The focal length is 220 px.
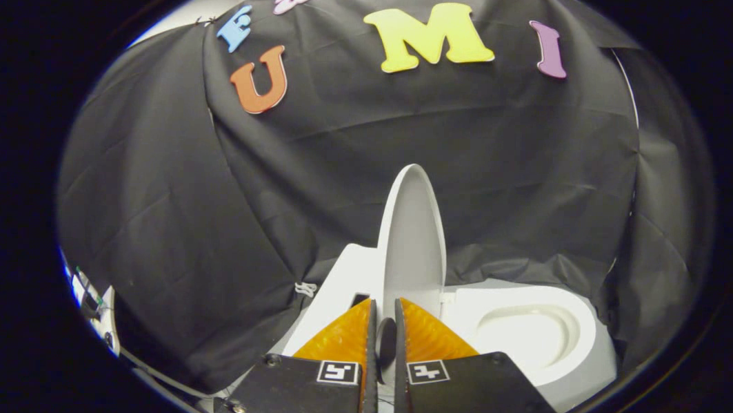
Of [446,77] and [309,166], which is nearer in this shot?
[446,77]

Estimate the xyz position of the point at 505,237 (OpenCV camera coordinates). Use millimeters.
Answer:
(671, 171, 915)

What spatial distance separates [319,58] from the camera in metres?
0.675

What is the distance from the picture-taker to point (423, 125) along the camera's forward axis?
0.753 meters

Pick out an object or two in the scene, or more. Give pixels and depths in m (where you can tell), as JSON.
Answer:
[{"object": "white toilet lid", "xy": [414, 239]}, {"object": "small white clip", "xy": [305, 289], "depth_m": 1.392}]

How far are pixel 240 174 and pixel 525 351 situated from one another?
1345 millimetres

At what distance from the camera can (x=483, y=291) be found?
1.550 ft

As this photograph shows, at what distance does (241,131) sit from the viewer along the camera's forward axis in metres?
0.873

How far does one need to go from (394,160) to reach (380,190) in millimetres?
175

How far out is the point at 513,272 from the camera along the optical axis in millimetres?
979

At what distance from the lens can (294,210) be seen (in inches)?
46.76

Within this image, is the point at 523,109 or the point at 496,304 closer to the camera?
the point at 496,304

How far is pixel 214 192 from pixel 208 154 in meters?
0.213

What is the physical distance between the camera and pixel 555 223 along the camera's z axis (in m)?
0.752

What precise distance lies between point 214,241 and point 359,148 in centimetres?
86.2

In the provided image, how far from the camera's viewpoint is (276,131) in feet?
3.034

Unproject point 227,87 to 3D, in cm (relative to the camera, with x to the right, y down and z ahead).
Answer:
(-69.1, -65.9, 74.9)

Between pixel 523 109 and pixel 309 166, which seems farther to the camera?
pixel 309 166
